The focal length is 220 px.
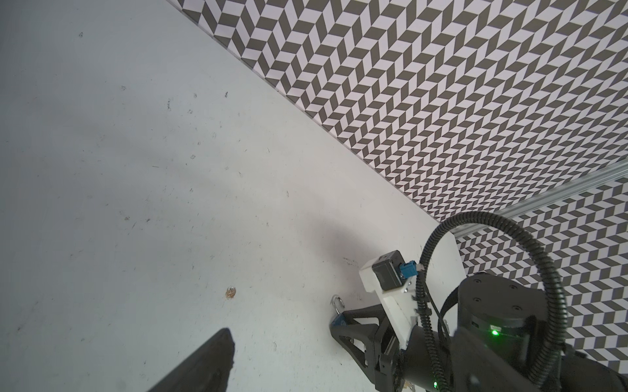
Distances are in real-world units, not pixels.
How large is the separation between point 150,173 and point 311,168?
0.252 m

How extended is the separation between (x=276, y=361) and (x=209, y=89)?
0.365 meters

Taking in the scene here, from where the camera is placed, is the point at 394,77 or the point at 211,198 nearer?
the point at 211,198

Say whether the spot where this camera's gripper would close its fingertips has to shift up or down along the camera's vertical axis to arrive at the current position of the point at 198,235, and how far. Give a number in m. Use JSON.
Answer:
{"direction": "up", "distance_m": 0.030}

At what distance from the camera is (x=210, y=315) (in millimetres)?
220

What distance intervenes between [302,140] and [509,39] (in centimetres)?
41.7

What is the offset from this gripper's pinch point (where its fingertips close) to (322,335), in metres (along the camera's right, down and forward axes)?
(-0.022, 0.102, 0.205)

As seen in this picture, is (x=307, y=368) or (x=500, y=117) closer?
(x=307, y=368)

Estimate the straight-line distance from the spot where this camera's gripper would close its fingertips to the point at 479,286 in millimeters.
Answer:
168

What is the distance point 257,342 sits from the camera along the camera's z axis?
0.785 feet

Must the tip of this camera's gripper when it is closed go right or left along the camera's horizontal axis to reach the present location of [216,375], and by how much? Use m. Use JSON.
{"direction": "left", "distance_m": 0.042}

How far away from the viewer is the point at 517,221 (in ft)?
2.610

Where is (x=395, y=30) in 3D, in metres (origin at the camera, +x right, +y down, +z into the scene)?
(0.103, -0.313, 0.396)

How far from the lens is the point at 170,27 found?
33.0 cm

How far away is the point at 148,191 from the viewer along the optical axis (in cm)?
22.6

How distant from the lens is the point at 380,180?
2.036 ft

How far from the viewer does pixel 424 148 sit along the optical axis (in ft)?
1.969

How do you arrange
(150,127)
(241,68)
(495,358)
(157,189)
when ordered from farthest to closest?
(241,68) → (150,127) → (157,189) → (495,358)

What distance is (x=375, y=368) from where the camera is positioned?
0.243 meters

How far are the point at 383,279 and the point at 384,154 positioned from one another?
0.444 meters

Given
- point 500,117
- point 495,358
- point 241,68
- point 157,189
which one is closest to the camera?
point 495,358

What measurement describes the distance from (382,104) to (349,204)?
0.233 meters

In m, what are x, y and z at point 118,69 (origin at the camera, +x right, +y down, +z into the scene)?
(-0.255, -0.158, 0.255)

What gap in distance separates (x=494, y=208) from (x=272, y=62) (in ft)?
2.725

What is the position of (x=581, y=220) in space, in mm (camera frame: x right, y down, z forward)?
(744, 8, 674)

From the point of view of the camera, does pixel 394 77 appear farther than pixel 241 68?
Yes

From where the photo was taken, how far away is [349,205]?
1.534ft
